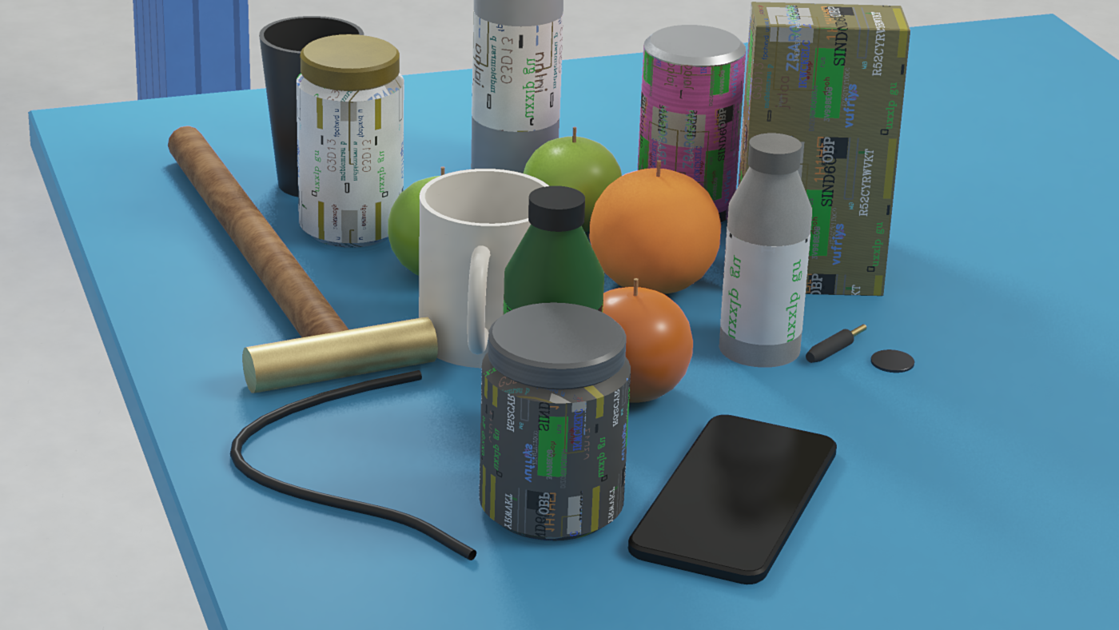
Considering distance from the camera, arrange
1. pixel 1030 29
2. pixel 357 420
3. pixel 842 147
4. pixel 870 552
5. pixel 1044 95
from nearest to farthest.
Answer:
pixel 870 552 → pixel 357 420 → pixel 842 147 → pixel 1044 95 → pixel 1030 29

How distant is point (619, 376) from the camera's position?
1.275 meters

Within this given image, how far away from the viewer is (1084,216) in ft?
5.511

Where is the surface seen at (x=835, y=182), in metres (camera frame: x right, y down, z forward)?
(0.169, -0.081, 1.527)

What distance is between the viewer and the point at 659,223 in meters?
1.509

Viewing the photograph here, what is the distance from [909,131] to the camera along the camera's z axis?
5.905 feet

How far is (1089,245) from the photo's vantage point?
1640 millimetres

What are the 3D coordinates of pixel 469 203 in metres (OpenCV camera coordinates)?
(-0.054, -0.067, 1.497)

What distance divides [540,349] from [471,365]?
0.206 metres

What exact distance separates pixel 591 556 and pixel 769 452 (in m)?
0.138

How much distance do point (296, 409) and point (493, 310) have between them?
5.09 inches

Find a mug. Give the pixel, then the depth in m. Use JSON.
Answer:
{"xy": [469, 254], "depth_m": 1.431}

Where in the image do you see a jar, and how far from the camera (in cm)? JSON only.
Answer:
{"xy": [554, 421], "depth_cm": 126.0}

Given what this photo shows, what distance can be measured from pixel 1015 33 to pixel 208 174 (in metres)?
0.699

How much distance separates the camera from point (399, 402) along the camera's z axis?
1.424 m

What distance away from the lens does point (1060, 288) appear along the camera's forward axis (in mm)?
1582

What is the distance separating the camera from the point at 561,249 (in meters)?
1.322

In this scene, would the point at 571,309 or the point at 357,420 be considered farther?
the point at 357,420

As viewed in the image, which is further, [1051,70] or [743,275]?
[1051,70]
